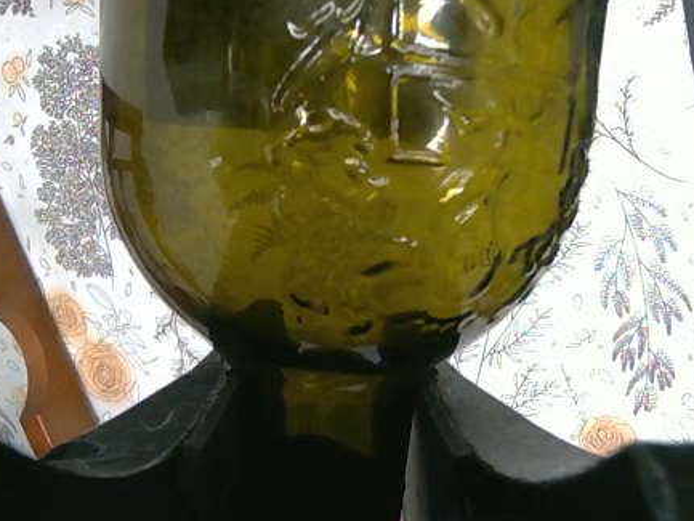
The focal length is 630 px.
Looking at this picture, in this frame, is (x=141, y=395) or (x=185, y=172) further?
(x=141, y=395)

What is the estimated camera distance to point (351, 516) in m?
0.112

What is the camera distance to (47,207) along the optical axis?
1.164 ft

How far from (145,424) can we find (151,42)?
0.052m

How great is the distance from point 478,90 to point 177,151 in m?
0.041

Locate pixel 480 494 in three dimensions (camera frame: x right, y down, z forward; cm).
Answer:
(1.4, 2.4, 6.5)

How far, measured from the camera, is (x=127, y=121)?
88mm

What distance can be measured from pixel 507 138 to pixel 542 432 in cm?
4.1

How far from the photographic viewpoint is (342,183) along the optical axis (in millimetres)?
83

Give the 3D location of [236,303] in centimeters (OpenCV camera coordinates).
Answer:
(-1.6, 0.6, 9.2)

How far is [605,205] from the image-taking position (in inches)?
10.97

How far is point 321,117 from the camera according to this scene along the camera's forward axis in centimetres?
8.0

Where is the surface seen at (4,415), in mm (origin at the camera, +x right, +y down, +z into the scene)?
(-228, 103, 408)

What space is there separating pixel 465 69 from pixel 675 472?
0.194 feet

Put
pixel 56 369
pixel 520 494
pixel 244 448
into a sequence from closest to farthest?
pixel 520 494 → pixel 244 448 → pixel 56 369

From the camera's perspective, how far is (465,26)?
0.262 feet

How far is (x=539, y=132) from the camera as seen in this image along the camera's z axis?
0.290 ft

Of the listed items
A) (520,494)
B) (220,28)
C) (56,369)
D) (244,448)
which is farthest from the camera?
(56,369)

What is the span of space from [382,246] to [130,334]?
311mm

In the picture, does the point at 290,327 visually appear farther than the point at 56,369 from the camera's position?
No

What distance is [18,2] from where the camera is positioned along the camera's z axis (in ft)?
1.067

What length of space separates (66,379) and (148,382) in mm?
50

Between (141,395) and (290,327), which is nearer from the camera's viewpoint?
(290,327)
